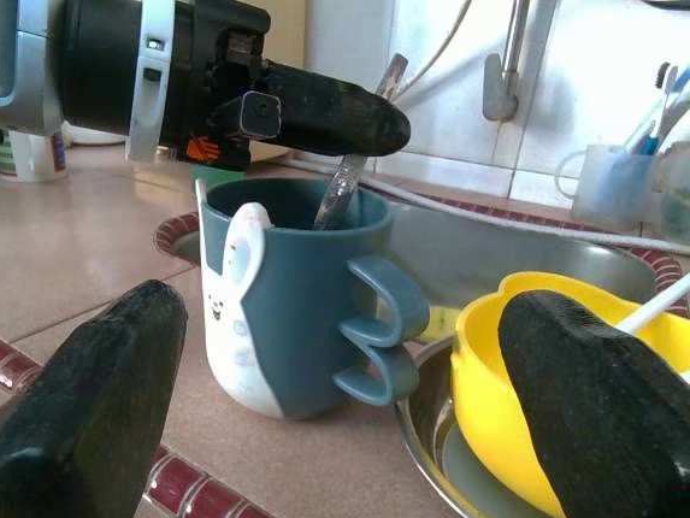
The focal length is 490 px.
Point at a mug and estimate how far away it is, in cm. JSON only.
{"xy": [295, 334], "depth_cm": 18.3}
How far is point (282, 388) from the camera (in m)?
0.195
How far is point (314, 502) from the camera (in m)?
0.179
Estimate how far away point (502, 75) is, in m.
0.521
